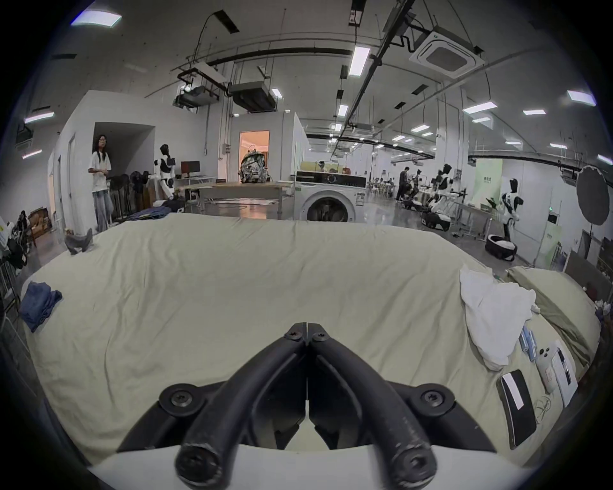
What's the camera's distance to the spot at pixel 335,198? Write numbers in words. one hundred forty-four centimetres
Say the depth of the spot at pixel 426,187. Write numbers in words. five hundred forty-two centimetres
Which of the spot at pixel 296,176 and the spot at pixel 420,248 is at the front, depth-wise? the spot at pixel 420,248
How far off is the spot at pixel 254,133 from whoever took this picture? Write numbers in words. five hundred seventy-seven centimetres
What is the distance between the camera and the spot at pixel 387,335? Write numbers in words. twenty-eight centimetres
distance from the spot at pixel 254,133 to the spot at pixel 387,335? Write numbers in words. seven hundred twenty-seven centimetres
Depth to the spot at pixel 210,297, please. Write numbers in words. thirty-five centimetres
